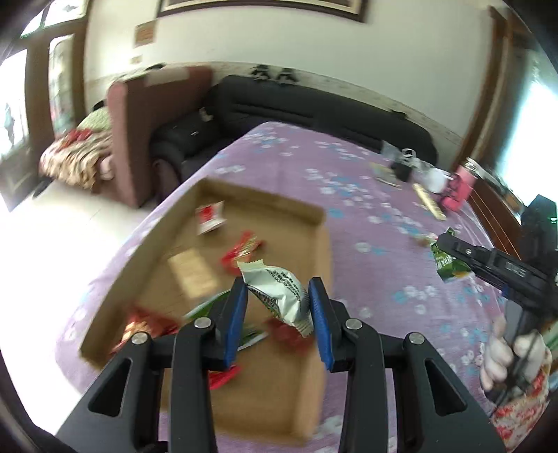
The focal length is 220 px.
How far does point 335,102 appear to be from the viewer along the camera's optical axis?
1.30m

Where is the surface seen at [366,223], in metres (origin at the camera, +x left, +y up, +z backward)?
(-0.169, 0.012, -0.379)

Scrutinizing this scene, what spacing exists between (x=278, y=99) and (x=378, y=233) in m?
1.34

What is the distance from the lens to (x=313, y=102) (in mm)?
1308

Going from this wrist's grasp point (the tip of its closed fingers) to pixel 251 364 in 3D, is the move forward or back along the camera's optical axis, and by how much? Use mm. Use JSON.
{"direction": "forward", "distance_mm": 42}

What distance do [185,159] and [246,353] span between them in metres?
1.21

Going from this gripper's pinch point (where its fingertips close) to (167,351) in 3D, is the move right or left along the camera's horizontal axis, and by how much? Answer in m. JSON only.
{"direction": "left", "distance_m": 0.039}

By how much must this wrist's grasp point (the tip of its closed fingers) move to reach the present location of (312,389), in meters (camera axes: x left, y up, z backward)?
(-0.031, -0.102, -0.014)

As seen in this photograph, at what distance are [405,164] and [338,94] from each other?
121.8 centimetres

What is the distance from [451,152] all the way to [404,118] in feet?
2.14

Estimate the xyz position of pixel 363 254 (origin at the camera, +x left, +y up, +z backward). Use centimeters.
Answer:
(-13.8, -4.0, -31.9)

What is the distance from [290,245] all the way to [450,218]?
1.764 feet

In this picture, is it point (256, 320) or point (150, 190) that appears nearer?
point (256, 320)

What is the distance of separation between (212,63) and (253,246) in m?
1.90

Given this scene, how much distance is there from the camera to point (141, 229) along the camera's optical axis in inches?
10.47

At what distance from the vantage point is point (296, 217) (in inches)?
13.06

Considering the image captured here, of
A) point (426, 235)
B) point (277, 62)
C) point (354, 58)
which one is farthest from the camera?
point (277, 62)

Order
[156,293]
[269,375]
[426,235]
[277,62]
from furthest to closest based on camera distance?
[277,62], [426,235], [156,293], [269,375]

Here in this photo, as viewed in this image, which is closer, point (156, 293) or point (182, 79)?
point (156, 293)

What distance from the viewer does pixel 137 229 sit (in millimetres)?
264

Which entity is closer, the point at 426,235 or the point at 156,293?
the point at 156,293

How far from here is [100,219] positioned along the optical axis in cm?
114.3

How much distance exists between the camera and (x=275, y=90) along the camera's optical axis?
4.261ft

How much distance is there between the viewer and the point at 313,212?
1.055 ft

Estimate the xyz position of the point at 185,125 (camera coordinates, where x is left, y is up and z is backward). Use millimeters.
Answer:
(585, 670, -1172)

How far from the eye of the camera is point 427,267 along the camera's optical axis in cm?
32.3

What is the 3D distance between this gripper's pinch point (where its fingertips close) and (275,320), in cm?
10.1
